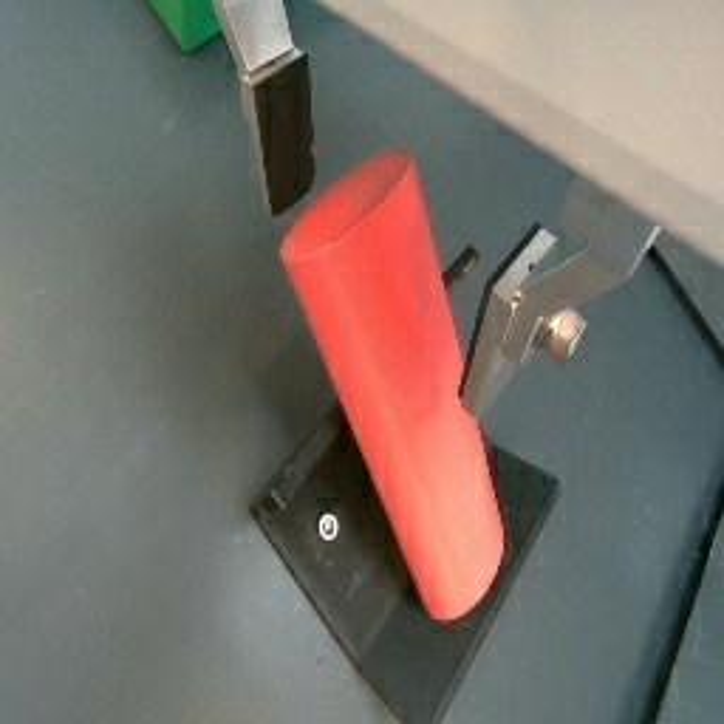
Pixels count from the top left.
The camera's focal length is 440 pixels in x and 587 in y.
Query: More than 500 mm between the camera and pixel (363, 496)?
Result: no
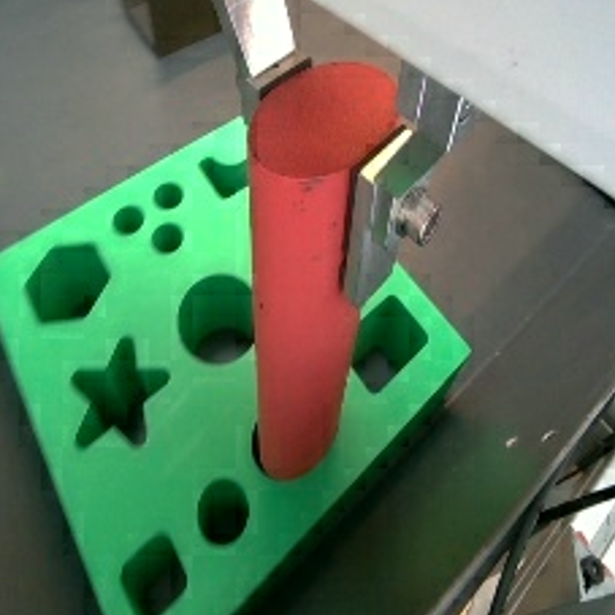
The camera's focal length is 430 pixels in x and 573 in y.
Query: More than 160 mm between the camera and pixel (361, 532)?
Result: yes
